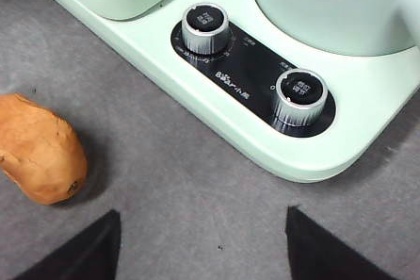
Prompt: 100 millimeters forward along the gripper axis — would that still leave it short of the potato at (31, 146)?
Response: yes

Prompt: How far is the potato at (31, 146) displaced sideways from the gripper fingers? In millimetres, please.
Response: 112 to the left

